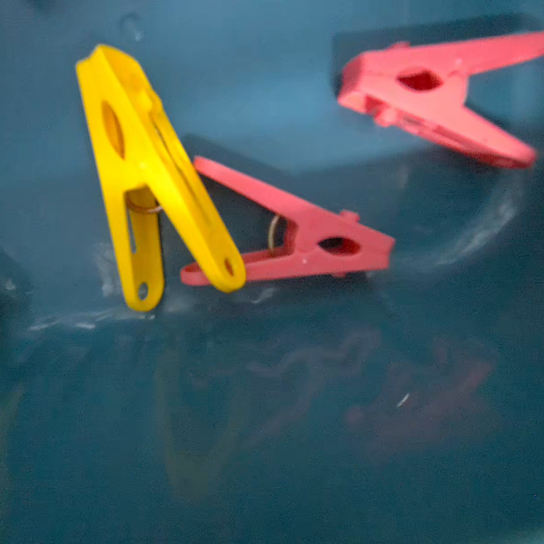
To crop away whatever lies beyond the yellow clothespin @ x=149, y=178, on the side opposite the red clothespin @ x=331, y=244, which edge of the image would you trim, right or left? left
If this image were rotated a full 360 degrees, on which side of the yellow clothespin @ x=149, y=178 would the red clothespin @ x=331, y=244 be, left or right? right
